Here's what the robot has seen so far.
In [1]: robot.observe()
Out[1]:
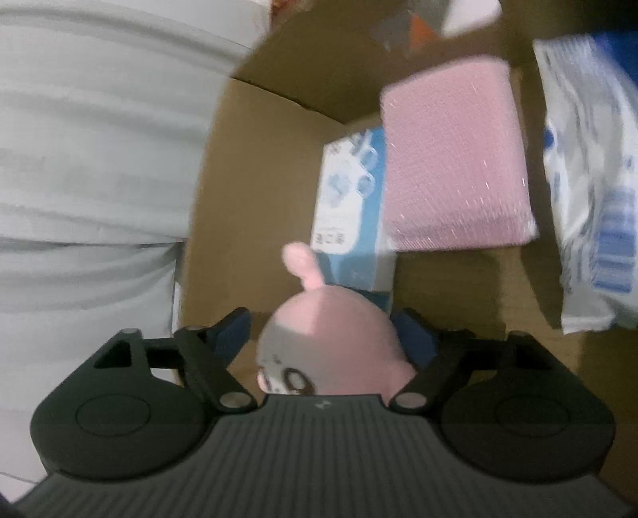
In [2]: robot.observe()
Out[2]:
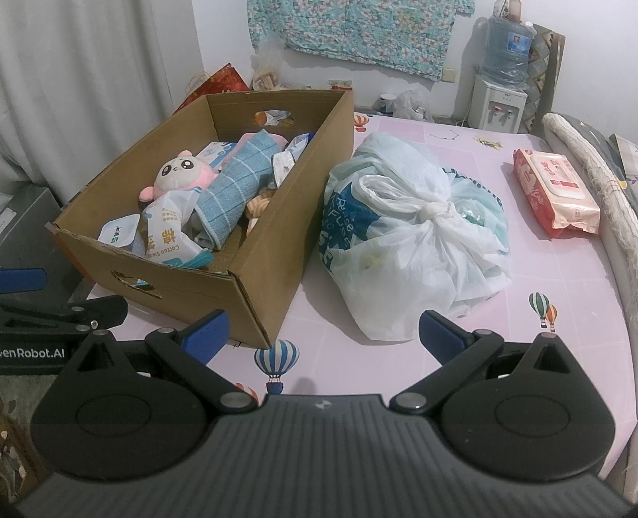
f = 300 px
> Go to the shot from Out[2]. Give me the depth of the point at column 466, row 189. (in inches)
12.3 in
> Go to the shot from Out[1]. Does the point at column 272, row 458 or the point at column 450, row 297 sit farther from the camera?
the point at column 450, row 297
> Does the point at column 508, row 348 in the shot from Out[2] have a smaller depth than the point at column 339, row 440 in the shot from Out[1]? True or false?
false
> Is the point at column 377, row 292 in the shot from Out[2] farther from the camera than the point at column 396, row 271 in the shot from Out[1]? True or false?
true
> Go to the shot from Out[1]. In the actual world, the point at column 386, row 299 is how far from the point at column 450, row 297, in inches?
1.6 in
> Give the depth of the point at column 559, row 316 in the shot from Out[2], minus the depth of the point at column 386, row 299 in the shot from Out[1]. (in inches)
4.0 in
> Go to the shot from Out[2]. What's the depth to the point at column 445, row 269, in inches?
10.0 in
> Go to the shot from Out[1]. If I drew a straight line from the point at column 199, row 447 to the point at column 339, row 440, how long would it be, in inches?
1.0 in
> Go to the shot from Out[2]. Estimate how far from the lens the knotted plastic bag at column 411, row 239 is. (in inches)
10.0 in
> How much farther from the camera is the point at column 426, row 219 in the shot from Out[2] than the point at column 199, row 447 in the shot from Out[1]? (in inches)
9.0 in
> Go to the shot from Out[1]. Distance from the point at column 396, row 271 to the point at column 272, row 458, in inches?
6.4 in
